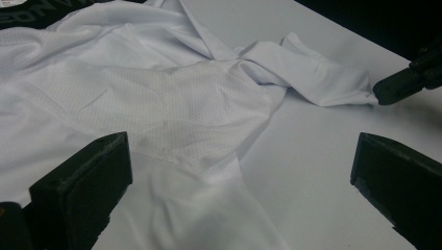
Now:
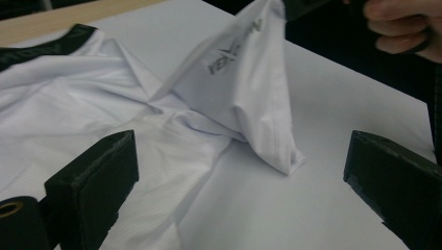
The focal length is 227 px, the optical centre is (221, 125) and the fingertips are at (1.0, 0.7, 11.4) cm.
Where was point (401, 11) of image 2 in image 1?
out of view
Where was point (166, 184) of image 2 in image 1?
[229, 124]
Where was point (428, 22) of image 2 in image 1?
out of view
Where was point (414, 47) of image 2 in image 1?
out of view
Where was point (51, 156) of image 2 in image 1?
[124, 86]
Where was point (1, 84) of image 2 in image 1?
[83, 19]
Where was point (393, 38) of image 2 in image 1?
out of view
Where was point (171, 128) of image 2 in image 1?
[236, 74]
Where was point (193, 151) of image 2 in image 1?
[254, 99]
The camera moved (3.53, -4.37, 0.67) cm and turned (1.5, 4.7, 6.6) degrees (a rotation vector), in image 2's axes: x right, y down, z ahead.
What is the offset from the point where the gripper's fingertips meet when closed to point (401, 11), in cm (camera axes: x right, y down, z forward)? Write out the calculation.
Match in image 1: out of view, so can't triangulate
Depth ≈ 18.6 cm
Right of the camera ≈ 15.0 cm
Down from the camera ≈ -9.4 cm
Offset = (right, down, depth) - fingertips = (15.0, -9.4, 18.6) - (1.0, 0.7, 11.4) = (14.0, -10.1, 7.2) cm
Between the fingers? no
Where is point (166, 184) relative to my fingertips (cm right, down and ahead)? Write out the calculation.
Match in image 1: (229, 124)
Lens distortion: small
Without the rotation = (229, 124) rotated by (-1.5, -4.7, -6.6) degrees = (211, 130)
Shift in y = 130 - 184 = -54 px
Pixels from centre = 130 - 125 = 5 px
Depth = (focal length · move down - pixels from centre · move ahead) / shift = (227 · (-4.37) - 5 · 0.67) / (-54) = (-991.99 - 3.35) / (-54) = -995.34 / (-54) = 18.4 cm
Right of the camera = (x - centre x) · depth / focal length = (166 - 221) · 18.4 / 227 = -4.5 cm
Down from the camera = (y - centre y) · depth / focal length = (184 - 125) · 18.4 / 227 = 4.8 cm
Offset = (right, down, depth) - fingertips = (-4.5, 4.8, 18.4) - (1.0, 0.7, 11.4) = (-5.5, 4.1, 7.0) cm
Between the fingers? no
